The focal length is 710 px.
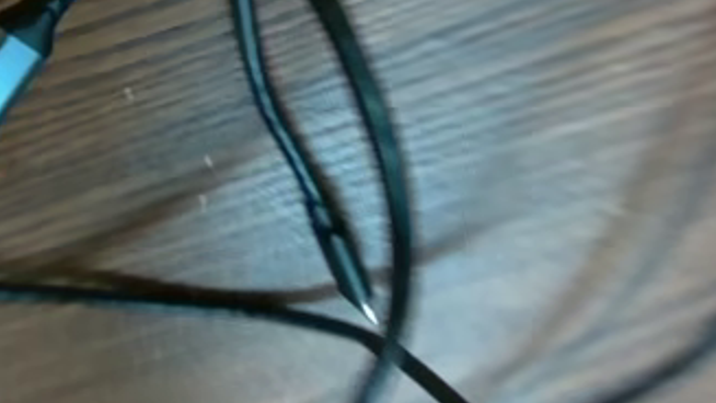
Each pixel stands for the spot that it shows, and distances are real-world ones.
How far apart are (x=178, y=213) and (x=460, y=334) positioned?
0.084 m

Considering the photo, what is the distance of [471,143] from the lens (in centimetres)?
16.3

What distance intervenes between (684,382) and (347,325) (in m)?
0.104

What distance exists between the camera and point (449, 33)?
5.80 inches

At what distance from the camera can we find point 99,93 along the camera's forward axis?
0.468ft

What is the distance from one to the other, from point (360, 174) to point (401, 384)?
0.240 ft

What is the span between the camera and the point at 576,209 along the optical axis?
17.8 cm

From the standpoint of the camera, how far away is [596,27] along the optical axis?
0.497ft

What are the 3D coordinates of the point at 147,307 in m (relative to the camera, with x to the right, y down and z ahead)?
(-0.054, 0.027, 0.177)

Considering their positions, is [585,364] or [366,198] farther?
[585,364]

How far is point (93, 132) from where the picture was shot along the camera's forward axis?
0.147 m

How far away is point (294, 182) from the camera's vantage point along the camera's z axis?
16.2 cm

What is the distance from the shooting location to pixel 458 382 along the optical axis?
0.682 feet

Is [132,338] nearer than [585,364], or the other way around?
[132,338]

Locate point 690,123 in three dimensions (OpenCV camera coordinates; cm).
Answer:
(7.2, -1.7, 16.8)

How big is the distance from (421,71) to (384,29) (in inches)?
0.49

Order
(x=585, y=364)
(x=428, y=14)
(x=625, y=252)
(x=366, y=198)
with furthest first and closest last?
(x=585, y=364) → (x=625, y=252) → (x=366, y=198) → (x=428, y=14)

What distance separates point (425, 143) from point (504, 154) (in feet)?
0.061

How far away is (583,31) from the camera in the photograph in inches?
5.97

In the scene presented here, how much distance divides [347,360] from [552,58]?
0.095 meters

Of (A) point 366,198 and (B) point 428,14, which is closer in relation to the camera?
(B) point 428,14

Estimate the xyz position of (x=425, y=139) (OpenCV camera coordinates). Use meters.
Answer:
(0.014, -0.014, 0.161)

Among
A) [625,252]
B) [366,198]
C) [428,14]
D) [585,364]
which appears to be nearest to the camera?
[428,14]
